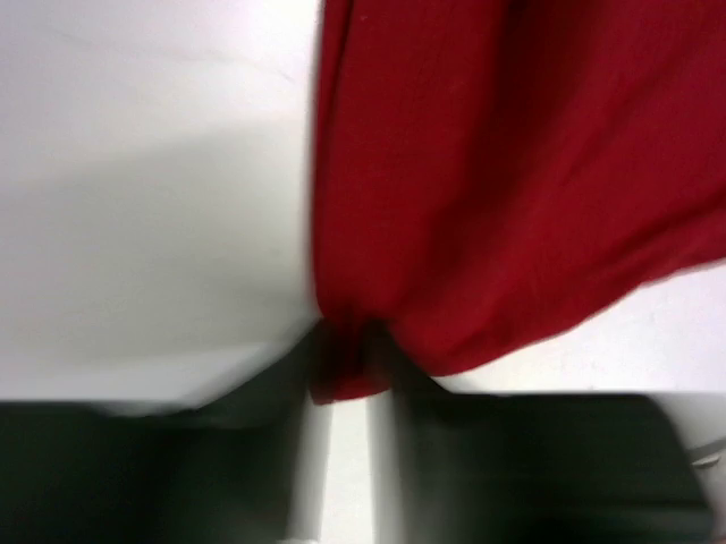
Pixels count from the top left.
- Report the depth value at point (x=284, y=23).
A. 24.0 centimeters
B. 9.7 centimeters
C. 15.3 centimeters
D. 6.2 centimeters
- B
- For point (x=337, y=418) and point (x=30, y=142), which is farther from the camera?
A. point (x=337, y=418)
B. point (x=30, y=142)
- A
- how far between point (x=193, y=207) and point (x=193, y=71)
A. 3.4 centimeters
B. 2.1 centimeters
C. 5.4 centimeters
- A
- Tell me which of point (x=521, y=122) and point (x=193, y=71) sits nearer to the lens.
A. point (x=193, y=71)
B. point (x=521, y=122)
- A
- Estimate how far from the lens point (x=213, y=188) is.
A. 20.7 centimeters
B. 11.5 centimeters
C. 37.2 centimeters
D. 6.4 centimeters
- B
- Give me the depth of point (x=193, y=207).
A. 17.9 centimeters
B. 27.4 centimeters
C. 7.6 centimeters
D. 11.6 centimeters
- D
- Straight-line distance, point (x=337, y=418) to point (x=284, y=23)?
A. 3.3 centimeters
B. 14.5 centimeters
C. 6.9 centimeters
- B
